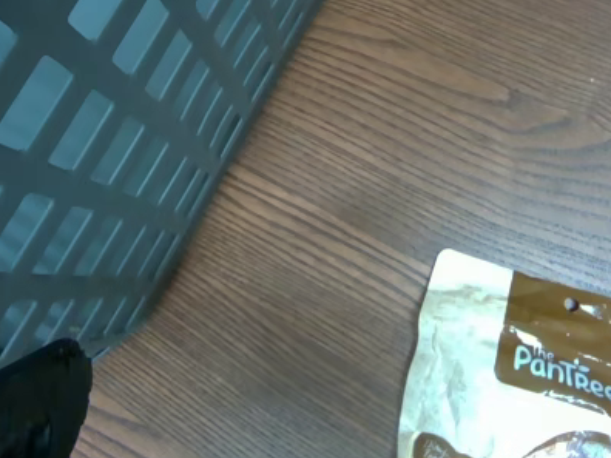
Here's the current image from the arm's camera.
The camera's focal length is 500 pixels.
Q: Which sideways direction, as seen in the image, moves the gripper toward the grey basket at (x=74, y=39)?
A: left
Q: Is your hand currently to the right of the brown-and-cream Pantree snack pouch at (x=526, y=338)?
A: no
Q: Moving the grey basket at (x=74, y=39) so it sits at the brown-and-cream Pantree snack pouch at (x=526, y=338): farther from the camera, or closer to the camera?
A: farther
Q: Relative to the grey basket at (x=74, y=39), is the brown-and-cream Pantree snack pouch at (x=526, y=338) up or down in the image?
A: down
